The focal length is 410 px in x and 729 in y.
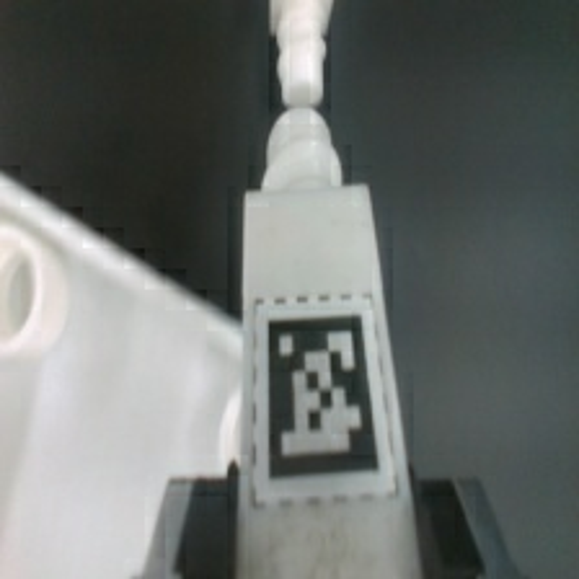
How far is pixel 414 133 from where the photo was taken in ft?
0.758

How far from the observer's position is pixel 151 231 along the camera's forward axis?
214mm

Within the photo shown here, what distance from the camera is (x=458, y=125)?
0.234 metres

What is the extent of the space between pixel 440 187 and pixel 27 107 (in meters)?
0.223

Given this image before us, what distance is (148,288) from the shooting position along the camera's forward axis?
212mm

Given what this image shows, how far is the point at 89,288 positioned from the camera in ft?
0.689

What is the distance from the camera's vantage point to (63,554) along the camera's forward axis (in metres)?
0.202

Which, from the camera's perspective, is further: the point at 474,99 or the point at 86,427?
the point at 474,99

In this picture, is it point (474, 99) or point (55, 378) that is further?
point (474, 99)

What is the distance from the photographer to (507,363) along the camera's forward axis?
232 mm

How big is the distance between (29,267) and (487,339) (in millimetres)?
242

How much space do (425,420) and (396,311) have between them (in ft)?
0.121

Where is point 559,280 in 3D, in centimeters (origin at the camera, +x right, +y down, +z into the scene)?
(15.4, -0.2, 23.7)

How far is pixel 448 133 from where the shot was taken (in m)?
0.233

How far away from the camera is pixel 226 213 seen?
0.716ft

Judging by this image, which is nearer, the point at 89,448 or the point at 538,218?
the point at 89,448

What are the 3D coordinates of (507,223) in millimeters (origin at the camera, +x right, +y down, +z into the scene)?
(123, -20, 235)

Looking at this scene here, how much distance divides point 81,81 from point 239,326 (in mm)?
110

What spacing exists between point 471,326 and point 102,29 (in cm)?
22.1

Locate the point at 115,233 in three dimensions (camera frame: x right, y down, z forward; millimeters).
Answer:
(-93, -15, 212)

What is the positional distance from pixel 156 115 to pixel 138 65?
0.70 inches
